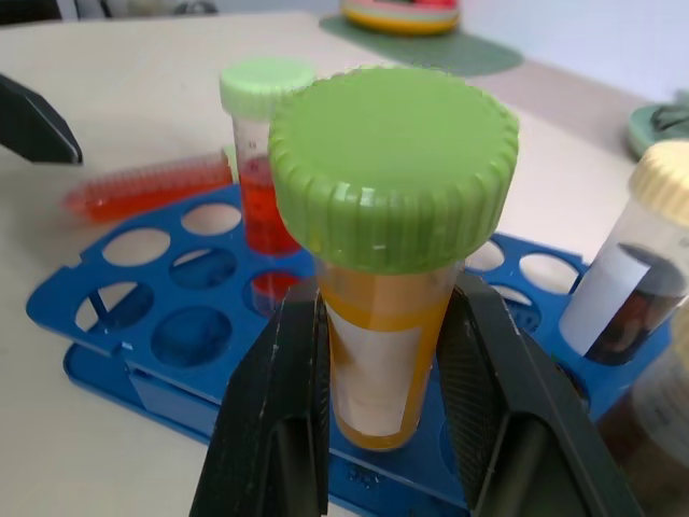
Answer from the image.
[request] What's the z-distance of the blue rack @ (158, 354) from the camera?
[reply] 14.8 centimeters
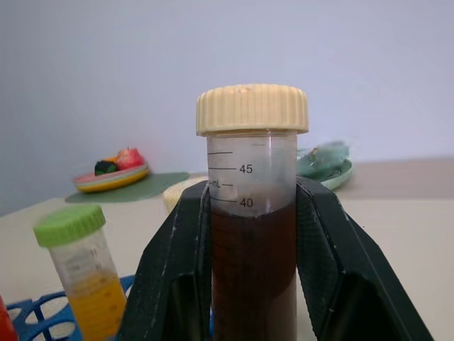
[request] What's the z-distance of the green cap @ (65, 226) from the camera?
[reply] 14.2 centimeters
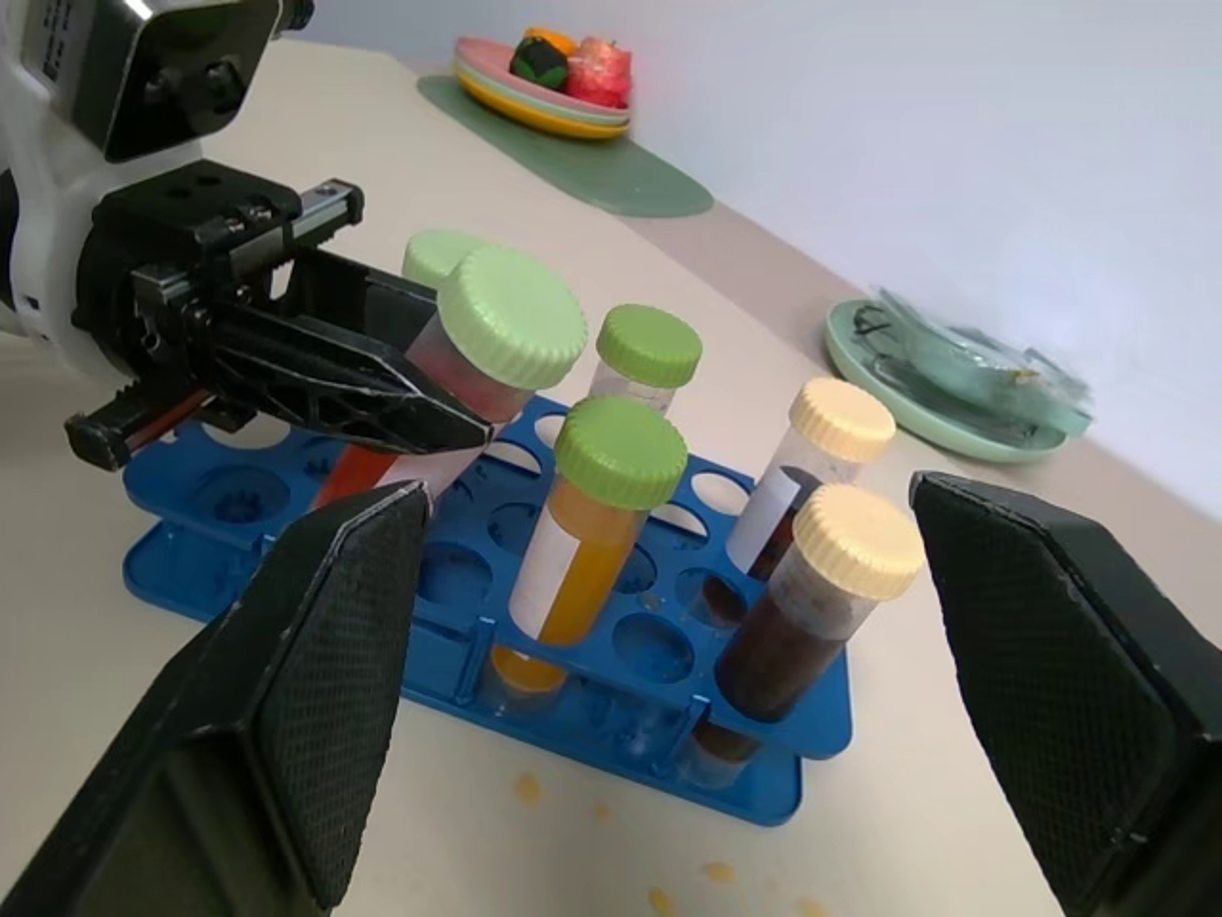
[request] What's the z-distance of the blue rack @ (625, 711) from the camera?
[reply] 24.8 centimeters
